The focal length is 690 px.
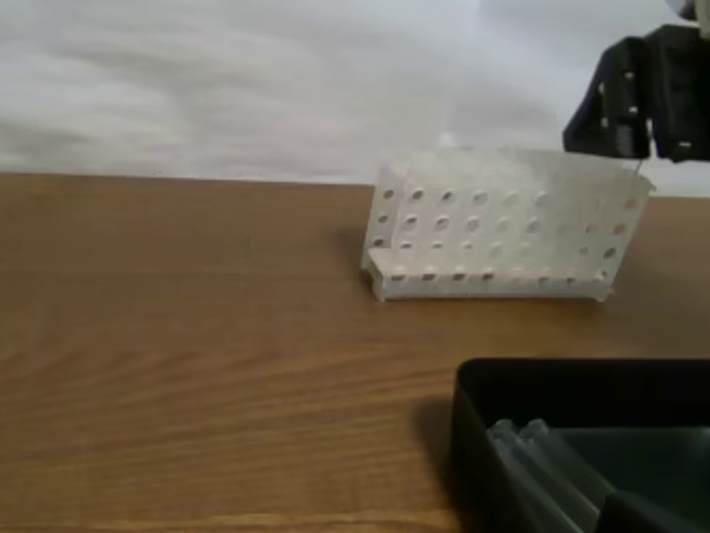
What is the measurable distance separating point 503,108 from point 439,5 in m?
0.12

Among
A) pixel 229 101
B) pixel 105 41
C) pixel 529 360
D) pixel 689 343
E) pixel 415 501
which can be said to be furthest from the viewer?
pixel 229 101

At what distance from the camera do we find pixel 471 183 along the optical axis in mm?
472

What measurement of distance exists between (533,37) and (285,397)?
0.42m

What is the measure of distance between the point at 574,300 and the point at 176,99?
358 mm

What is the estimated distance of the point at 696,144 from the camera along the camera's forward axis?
0.40 metres

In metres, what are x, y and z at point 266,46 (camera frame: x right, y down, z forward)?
(-0.076, -0.186, 0.581)

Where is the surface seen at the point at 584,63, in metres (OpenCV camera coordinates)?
(0.204, -0.183, 0.662)

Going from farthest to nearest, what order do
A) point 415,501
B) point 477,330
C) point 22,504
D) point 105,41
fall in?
point 105,41, point 477,330, point 415,501, point 22,504

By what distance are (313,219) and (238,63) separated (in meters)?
0.15

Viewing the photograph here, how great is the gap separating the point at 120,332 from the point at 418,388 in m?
0.18

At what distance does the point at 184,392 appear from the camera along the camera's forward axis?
14.57 inches

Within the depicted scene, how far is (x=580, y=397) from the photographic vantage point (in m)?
0.39

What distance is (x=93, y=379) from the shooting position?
1.197 ft

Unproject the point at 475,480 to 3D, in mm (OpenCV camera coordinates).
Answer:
(56, 101, 336)

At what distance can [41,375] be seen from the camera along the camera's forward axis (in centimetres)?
36.0

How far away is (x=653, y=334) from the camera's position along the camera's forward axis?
1.688 ft

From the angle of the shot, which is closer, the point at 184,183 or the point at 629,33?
the point at 184,183

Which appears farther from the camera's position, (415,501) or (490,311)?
(490,311)

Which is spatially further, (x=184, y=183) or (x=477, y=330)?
(x=184, y=183)

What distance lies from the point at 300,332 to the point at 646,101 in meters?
0.24

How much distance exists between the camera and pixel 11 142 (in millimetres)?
565

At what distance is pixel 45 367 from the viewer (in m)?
0.37
